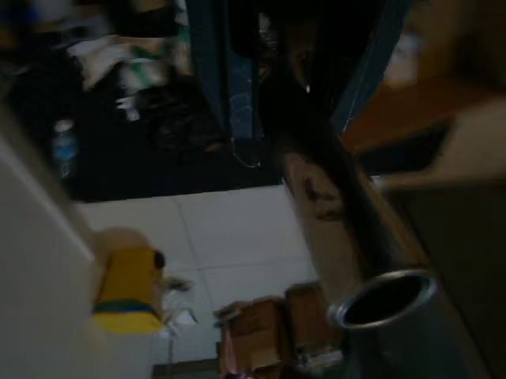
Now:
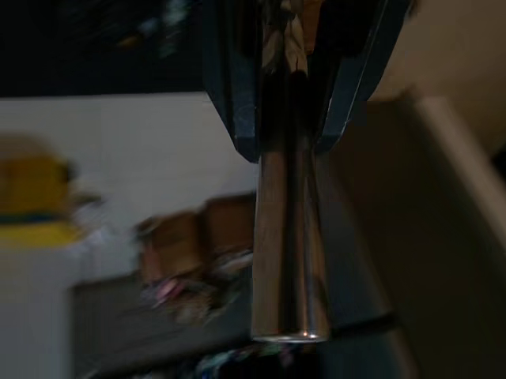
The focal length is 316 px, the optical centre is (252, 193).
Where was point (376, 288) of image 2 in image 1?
out of view
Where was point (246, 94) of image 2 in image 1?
on the gripper
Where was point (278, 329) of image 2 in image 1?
on the gripper
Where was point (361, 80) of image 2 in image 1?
on the gripper
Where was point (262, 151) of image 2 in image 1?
on the gripper
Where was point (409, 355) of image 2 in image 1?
out of view
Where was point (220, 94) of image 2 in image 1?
on the gripper
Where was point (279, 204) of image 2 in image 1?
moved
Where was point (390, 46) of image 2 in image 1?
on the gripper
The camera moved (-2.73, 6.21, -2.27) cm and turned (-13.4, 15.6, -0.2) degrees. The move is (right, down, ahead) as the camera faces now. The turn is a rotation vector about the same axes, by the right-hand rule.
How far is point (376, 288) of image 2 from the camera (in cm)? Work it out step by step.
Same point in image 1: out of view, so can't triangulate
Estimated depth ≈ 86.5 cm
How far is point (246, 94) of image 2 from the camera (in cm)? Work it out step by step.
Same point in image 1: it moves with the camera, so can't triangulate
Estimated depth ≈ 7.3 cm
